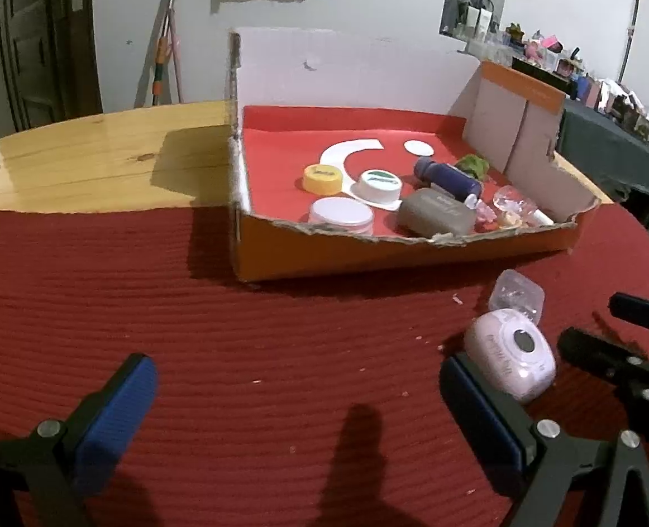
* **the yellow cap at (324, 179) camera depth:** 236 millimeters
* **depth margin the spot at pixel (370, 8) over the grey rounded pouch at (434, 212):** 820 millimeters
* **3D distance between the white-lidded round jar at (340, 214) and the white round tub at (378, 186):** 56 millimeters
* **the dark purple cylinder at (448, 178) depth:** 248 millimeters
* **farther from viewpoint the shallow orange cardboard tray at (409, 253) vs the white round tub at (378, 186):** The white round tub
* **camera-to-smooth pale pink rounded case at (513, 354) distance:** 135 millimeters
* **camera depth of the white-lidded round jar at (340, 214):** 198 millimeters
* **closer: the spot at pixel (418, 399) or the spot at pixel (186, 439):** The spot at pixel (186, 439)
